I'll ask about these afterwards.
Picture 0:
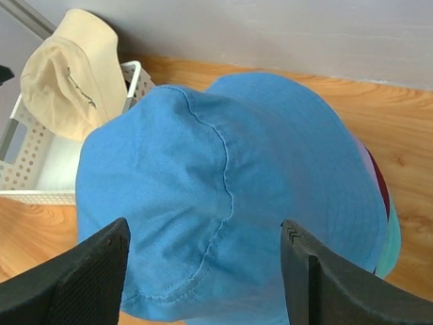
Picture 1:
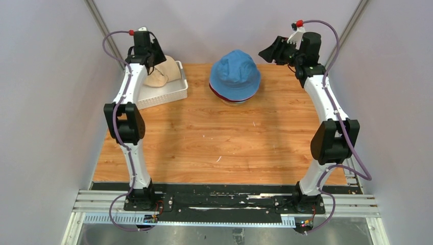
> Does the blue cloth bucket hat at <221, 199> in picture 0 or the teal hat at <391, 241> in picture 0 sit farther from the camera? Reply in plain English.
The teal hat.
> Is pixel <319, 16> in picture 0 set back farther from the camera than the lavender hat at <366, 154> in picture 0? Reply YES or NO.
YES
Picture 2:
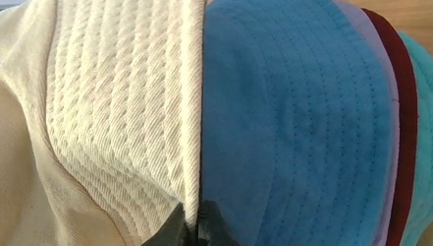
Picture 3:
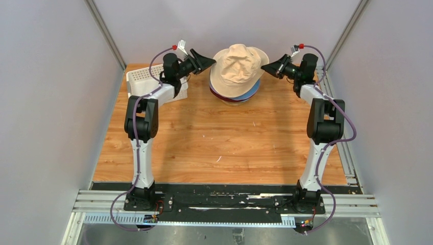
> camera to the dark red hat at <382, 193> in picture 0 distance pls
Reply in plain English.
Roughly 30.5 cm.
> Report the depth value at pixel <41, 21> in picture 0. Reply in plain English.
Roughly 83.0 cm.
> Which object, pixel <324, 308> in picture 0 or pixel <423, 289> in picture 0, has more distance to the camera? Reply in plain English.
Pixel <423, 289> in picture 0 is the more distant one.
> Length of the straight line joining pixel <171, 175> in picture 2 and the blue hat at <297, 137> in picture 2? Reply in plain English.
~6.6 cm
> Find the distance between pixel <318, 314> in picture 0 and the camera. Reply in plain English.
It's about 9.0 cm away.
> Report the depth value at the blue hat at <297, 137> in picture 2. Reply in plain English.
That's 17.5 cm.
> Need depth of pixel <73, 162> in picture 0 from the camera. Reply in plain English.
The camera is 71.9 cm from pixel <73, 162> in picture 0.
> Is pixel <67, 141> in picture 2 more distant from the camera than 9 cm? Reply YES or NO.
YES
